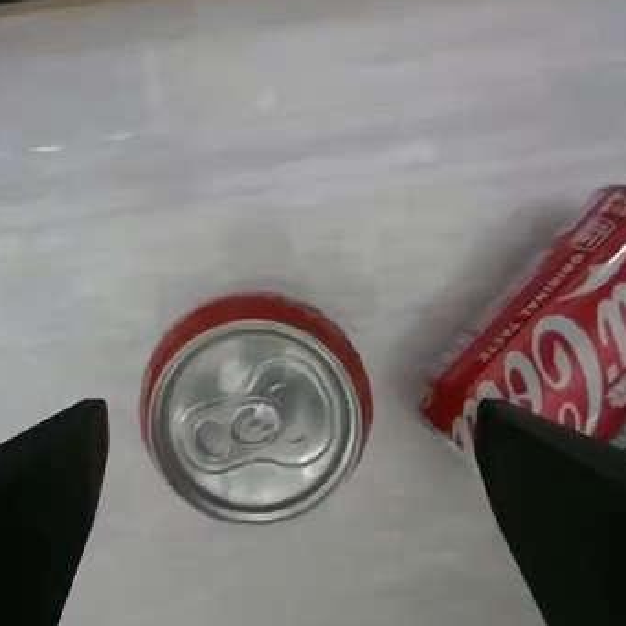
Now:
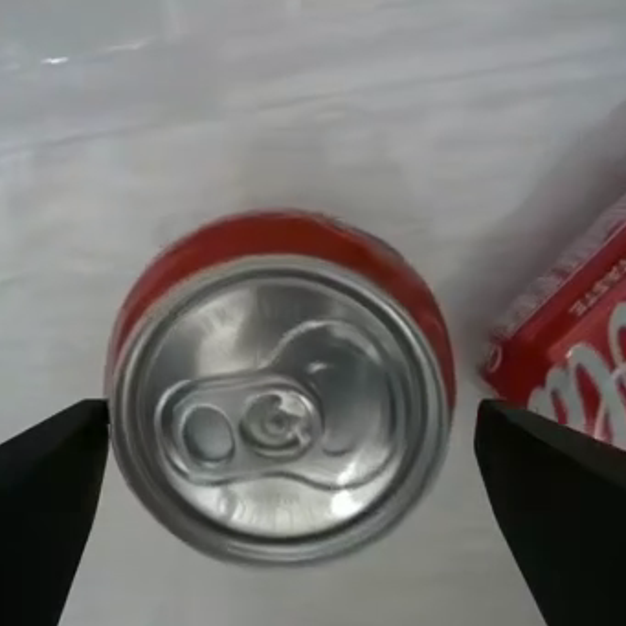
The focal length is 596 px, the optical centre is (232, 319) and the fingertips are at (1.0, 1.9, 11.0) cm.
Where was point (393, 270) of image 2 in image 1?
[324, 328]
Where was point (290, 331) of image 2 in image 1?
[259, 365]
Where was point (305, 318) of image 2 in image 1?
[269, 357]
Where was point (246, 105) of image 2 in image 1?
[227, 197]
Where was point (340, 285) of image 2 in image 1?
[292, 338]
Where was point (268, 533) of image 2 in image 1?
[254, 502]
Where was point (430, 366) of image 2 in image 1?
[347, 385]
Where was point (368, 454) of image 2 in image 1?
[315, 441]
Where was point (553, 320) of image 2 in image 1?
[467, 365]
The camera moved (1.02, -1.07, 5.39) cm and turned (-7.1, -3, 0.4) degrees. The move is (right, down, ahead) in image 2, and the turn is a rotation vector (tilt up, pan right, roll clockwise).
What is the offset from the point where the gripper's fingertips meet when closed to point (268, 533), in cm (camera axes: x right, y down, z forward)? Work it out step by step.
Match in image 1: (254, 502)
Lens distortion: small
Corrected for the turn = (254, 502) rotated by (7.1, 3, -0.4) degrees = (285, 424)
Shift in y = 424 - 533 = -109 px
Pixels from centre = 424 - 319 = 105 px
Depth = (focal length * move down - pixels from centre * move ahead) / shift = (596 * (-1.07) - 105 * 5.39) / (-109) = (-637.72 - 565.95) / (-109) = -1203.67 / (-109) = 11.0 cm
Right of the camera = (x - centre x) * depth / focal length = (268 - 232) * 11.0 / 596 = 0.7 cm
Down from the camera = (y - centre y) * depth / focal length = (533 - 319) * 11.0 / 596 = 3.9 cm
Offset = (right, down, depth) - fingertips = (0.7, 3.9, 11.0) - (1.0, 1.9, 11.0) = (-0.3, 2.0, 0.0) cm
Between the fingers? no
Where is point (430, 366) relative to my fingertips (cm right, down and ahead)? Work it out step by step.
Match in image 1: (347, 385)
Lens distortion: small
Corrected for the turn = (347, 385) rotated by (7.1, 3, -0.4) degrees = (379, 310)
Shift in y = 310 - 366 = -56 px
Pixels from centre = 310 - 319 = -9 px
Depth = (focal length * move down - pixels from centre * move ahead) / shift = (596 * (-1.07) - (-9) * 5.39) / (-56) = (-637.72 - (-48.51)) / (-56) = -589.21 / (-56) = 10.5 cm
Right of the camera = (x - centre x) * depth / focal length = (430 - 232) * 10.5 / 596 = 3.5 cm
Down from the camera = (y - centre y) * depth / focal length = (366 - 319) * 10.5 / 596 = 0.8 cm
Offset = (right, down, depth) - fingertips = (3.5, 0.8, 10.5) - (1.0, 1.9, 11.0) = (2.5, -1.1, -0.5) cm
Between the fingers? maybe
